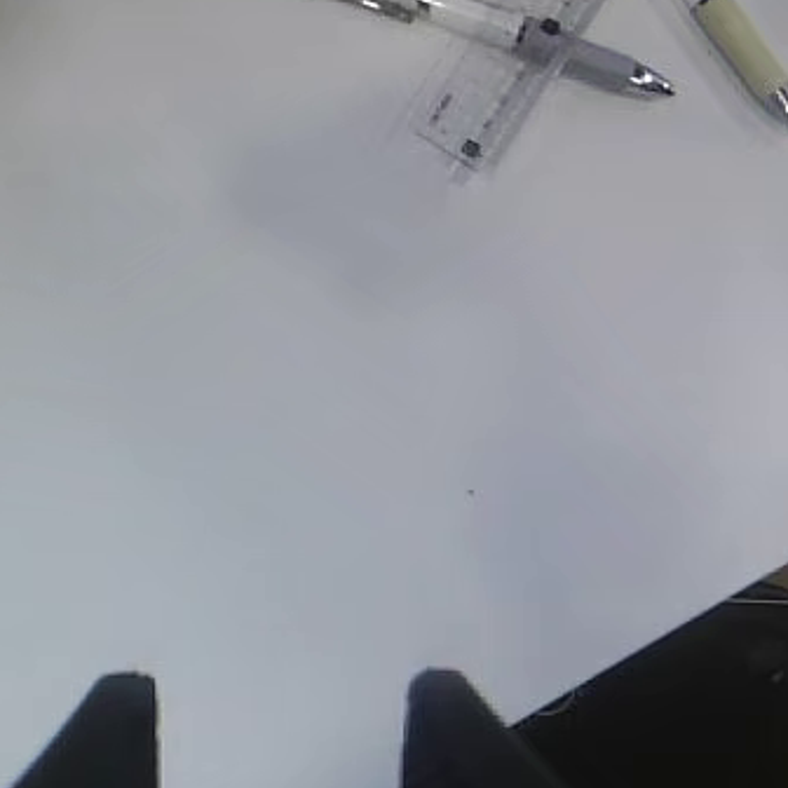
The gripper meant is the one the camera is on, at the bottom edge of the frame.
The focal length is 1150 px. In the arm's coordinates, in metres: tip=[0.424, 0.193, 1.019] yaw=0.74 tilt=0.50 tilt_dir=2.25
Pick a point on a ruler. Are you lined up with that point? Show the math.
Ruler: at (474, 113)
Where the gripper would land: (241, 651)
Error right in the picture ≈ 0.075 m
Error up in the picture ≈ 0.179 m
Picture right, in the arm's axes = (cos(yaw), sin(yaw)) = (cos(0.74), sin(0.74)) = (0.738, 0.674)
Picture up, in the arm's axes = (-sin(yaw), cos(yaw)) = (-0.674, 0.738)
Move = error right × picture right + error up × picture up = 0.075 × (0.738, 0.674) + 0.179 × (-0.674, 0.738) = (-0.065, 0.183) m
New position = tip + move = (0.424, 0.193) + (-0.065, 0.183) = (0.359, 0.376) m
Length of the move = √((-0.065)² + 0.183²) = 0.194 m
Lined up (within 0.02 m)? 0.194 ≥ 0.02, so no
